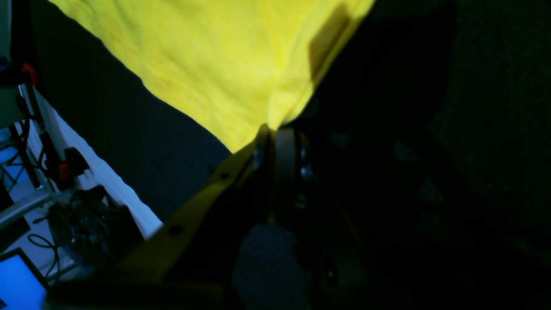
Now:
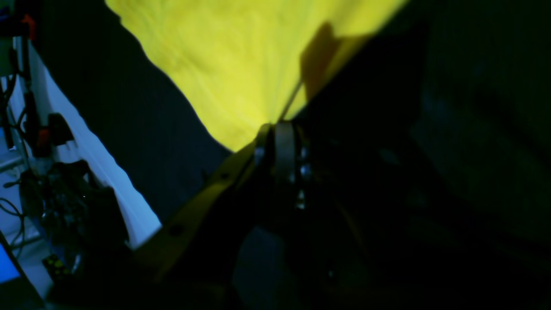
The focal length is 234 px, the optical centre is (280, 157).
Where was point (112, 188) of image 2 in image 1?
[126, 206]
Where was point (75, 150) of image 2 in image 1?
[92, 177]
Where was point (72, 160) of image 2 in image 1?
[91, 186]
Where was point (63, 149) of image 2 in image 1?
[83, 178]
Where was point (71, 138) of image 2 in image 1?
[87, 167]
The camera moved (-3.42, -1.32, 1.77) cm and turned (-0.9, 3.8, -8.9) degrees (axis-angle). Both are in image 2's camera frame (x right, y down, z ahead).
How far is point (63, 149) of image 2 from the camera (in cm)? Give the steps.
Match in image 1: (83, 178)
Lens distortion: small
Corrected for the turn = (83, 178) rotated by (0.9, -3.8, 8.9) degrees = (54, 142)
Shift in x = 54 - 63 = -9 px, too small to triangulate
Estimated depth ≈ 44.8 cm
